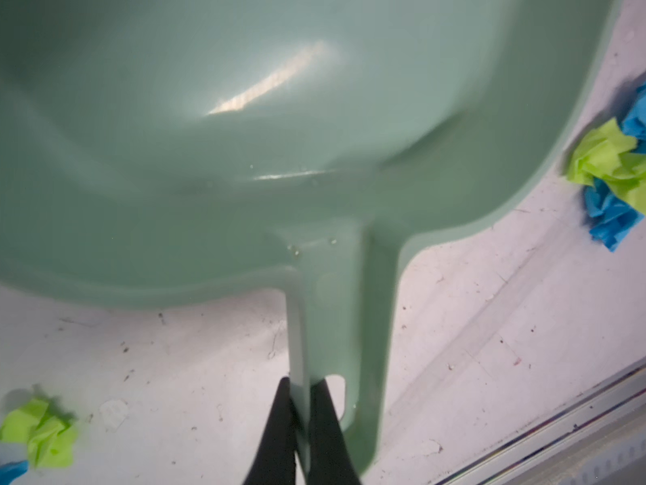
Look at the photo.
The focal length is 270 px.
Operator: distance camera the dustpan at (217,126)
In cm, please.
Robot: I'd say 7.3cm.
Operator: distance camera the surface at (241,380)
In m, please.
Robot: The surface at (241,380) sits about 0.125m away.
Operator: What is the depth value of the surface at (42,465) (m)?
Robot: That's 0.102m.
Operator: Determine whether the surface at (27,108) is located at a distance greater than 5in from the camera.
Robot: no
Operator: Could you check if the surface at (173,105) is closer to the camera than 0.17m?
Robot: yes
